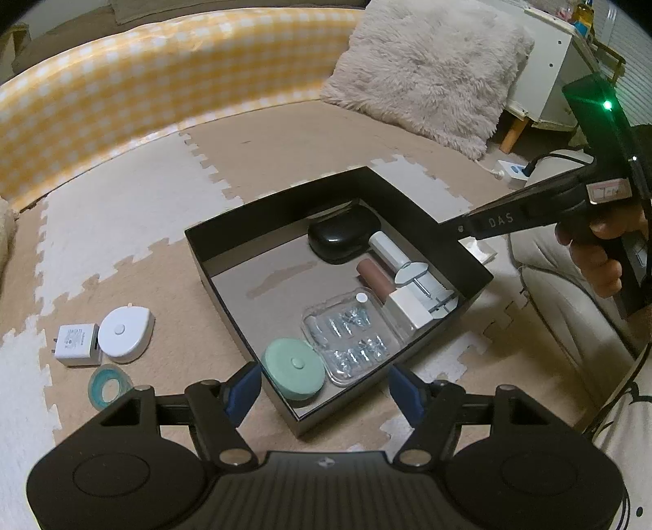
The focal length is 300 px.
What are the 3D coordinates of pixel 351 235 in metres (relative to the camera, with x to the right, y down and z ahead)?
(0.026, -0.061, 0.296)

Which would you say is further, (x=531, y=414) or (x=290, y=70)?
(x=290, y=70)

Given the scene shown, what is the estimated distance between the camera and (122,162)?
1.316 feet

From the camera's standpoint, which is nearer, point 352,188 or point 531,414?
point 531,414

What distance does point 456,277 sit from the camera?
26.7cm

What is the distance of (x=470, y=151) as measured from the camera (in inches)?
19.65

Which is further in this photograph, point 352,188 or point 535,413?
point 352,188

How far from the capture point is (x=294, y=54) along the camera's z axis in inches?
17.82

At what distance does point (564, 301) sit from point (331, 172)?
1.148 ft

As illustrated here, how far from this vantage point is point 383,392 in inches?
9.42

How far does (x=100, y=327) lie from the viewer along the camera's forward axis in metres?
0.22

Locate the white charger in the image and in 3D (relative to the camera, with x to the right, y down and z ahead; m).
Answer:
[77, 345], at (-0.224, 0.043, 0.205)

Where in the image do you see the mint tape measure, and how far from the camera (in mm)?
(294, 369), 215 mm

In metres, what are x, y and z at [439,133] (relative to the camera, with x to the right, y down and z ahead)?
(0.222, -0.315, 0.496)

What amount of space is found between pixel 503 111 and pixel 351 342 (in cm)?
67.9

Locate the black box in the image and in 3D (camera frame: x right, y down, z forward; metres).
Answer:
(285, 212), at (-0.038, -0.082, 0.285)

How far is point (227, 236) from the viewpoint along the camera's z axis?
0.26 metres

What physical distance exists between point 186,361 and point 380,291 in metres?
0.18

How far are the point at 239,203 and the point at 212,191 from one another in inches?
1.94

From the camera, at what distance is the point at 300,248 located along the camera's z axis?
12.29 inches
